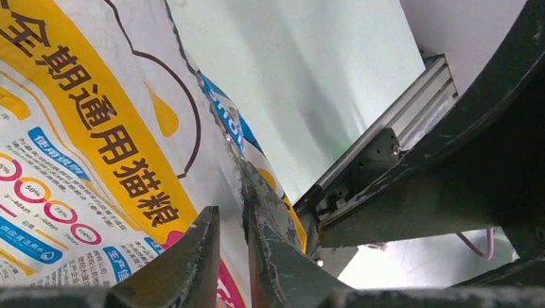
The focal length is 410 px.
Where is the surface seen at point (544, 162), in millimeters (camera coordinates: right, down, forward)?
(97, 3, 153)

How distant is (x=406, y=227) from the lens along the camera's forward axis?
17.5cm

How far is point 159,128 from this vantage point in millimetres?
149

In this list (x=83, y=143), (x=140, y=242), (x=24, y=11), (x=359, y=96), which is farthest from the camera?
(x=359, y=96)

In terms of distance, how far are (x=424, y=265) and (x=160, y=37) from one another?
662 mm

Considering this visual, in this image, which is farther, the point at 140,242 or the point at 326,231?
the point at 140,242

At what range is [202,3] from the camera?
1.442 ft

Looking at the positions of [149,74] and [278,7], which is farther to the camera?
[278,7]

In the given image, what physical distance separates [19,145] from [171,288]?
0.475ft

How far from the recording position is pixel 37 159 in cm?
18.0

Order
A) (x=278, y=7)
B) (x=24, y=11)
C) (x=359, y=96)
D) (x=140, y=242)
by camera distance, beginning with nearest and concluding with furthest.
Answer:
(x=24, y=11)
(x=140, y=242)
(x=278, y=7)
(x=359, y=96)

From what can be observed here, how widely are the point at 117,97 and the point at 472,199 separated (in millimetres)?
143

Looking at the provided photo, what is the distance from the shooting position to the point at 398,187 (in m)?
0.159

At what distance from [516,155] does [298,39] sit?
40.6 centimetres

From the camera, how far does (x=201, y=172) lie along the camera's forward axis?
6.02 inches

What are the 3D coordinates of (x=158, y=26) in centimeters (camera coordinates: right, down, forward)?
(-3.9, -4.3, 13.6)

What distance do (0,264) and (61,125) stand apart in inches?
5.10

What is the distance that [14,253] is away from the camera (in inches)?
8.57

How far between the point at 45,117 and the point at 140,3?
0.066 meters

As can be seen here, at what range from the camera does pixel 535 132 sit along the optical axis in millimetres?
148

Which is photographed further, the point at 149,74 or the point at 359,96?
the point at 359,96

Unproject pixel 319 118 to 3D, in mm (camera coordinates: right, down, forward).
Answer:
(60, -47, 547)

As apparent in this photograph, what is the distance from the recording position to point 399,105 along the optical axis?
0.660 metres
